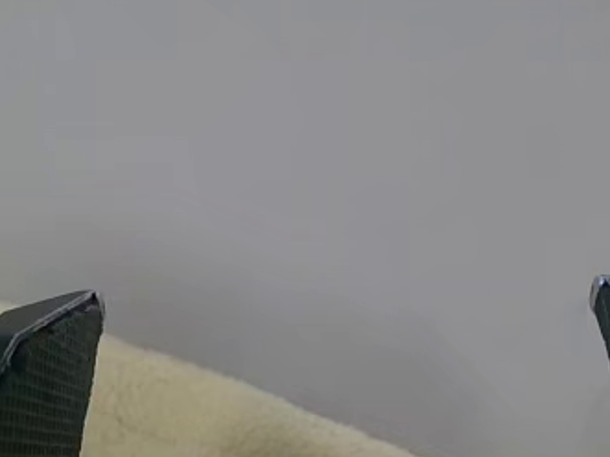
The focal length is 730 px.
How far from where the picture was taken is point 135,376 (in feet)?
0.56

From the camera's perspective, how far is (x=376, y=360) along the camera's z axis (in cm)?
17.9

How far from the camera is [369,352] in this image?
0.18 m

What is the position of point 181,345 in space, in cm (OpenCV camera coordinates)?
(-3.1, 3.0, 18.3)

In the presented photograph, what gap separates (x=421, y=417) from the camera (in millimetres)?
164

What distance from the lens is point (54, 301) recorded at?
96mm

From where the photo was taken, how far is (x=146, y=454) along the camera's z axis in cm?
15.4

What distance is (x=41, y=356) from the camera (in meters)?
0.08

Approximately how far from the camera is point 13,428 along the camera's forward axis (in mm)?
71

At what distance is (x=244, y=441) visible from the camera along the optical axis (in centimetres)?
15.7
